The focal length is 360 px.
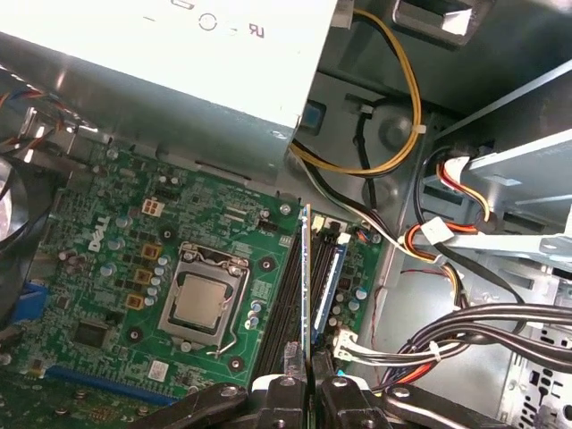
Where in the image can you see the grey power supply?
(162, 54)

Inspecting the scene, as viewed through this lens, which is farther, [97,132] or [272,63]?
[97,132]

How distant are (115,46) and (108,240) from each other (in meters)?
0.167

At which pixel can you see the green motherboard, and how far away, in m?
(117, 269), 0.254 m

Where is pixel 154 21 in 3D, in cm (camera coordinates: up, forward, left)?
(6.8, 12.1, 4.5)

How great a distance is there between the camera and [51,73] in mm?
149

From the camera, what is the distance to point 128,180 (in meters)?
0.258

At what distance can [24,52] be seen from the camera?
0.430ft

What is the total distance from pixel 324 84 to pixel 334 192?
0.300 feet

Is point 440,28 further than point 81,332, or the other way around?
point 81,332

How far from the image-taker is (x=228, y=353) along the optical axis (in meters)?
0.258

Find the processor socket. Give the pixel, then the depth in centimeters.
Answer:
[204,299], 25.2 centimeters

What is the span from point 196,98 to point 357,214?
170mm

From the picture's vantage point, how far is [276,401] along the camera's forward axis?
0.092 meters

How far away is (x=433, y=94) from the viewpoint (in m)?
0.261

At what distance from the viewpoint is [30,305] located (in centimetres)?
23.4

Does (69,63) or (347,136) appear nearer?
(69,63)

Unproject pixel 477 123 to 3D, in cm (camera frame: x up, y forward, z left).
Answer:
(6.1, 22.6, -12.4)

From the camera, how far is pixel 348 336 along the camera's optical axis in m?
0.242

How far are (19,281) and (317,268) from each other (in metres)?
0.183
